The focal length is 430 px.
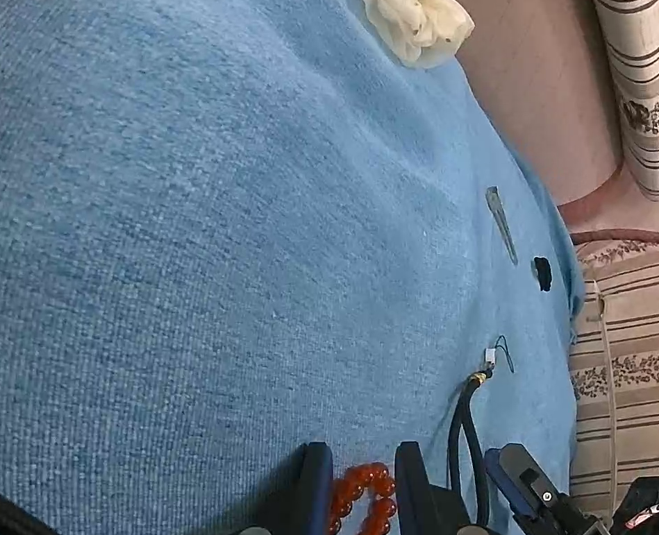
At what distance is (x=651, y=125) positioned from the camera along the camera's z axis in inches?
16.59

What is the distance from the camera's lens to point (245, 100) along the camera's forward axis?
0.109 m

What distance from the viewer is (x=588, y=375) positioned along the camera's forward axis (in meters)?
0.616

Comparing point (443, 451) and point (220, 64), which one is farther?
point (443, 451)

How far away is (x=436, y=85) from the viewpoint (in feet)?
0.880

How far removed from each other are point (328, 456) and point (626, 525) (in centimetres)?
26.0

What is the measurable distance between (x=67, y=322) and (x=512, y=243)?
1.218 ft

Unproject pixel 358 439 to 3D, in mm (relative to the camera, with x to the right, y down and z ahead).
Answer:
(9, 54, 128)

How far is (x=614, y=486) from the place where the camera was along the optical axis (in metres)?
0.498

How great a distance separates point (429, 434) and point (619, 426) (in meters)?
0.594

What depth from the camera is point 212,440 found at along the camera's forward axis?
0.273ft

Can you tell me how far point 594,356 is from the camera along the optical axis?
0.621 metres

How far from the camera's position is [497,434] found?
0.853 ft

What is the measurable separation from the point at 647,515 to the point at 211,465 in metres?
0.287

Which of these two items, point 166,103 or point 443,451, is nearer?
point 166,103

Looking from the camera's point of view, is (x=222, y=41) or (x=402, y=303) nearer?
(x=222, y=41)

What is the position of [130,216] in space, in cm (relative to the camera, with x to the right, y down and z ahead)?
(-3.9, -1.1, 7.8)

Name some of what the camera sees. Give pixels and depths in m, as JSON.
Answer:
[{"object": "blue cloth", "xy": [91, 227], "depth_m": 0.070}]
